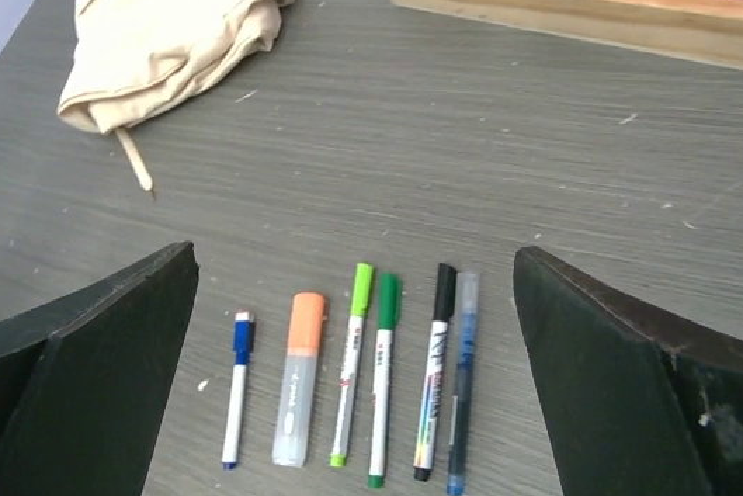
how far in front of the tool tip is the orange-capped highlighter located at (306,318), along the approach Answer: 4.1 inches
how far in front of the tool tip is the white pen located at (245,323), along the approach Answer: 4.4 inches
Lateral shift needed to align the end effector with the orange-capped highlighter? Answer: left 1.5 inches
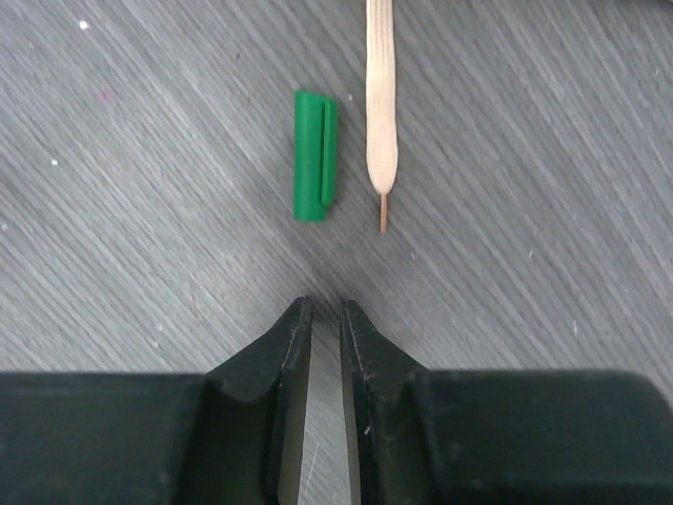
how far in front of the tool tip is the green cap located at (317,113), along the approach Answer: 1.5 inches
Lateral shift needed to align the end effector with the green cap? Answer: left 0.1 inches
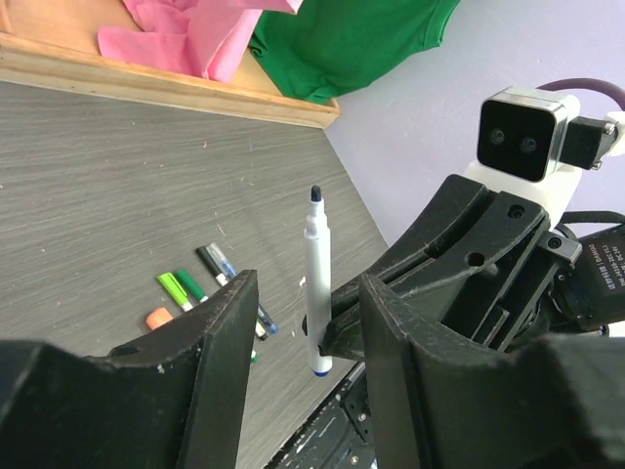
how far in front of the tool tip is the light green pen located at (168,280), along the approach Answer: 5.7 inches
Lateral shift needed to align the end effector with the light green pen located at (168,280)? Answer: left 6.2 inches
